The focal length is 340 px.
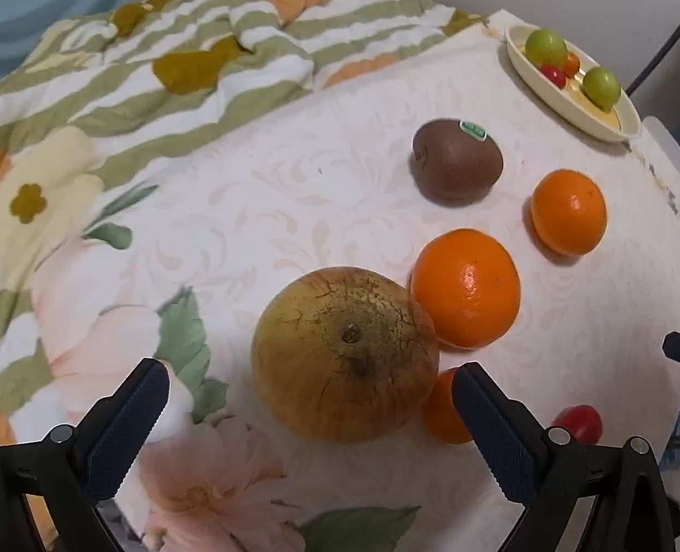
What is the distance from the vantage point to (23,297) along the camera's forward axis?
0.157 m

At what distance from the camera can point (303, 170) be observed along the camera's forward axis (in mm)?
204

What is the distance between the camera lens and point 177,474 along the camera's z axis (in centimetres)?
13.2

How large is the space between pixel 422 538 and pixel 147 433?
5.68 inches

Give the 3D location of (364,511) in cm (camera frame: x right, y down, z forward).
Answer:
(1.5, 11.6, 13.6)

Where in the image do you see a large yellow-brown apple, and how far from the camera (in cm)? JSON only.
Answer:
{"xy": [345, 353], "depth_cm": 10.6}

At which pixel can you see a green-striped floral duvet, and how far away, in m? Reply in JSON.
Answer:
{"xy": [96, 96], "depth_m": 0.424}

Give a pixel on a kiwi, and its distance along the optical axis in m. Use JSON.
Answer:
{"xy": [457, 160], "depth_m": 0.175}

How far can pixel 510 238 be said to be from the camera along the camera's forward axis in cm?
20.1

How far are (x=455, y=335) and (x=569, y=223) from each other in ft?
0.352

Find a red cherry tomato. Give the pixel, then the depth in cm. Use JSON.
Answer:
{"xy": [577, 423], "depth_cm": 14.0}

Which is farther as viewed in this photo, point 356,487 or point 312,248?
point 312,248

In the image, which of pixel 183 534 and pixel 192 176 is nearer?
pixel 183 534

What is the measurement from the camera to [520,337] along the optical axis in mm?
177

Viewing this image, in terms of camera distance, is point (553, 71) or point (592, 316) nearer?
point (592, 316)

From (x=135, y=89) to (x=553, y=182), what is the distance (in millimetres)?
591

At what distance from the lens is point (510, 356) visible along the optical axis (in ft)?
0.565

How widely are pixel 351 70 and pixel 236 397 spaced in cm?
52.1

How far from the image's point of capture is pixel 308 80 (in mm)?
449

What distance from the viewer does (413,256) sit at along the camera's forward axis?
18.9 centimetres

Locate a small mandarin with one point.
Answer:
[446,408]

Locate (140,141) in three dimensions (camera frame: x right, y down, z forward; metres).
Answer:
(-0.305, -0.209, 0.424)
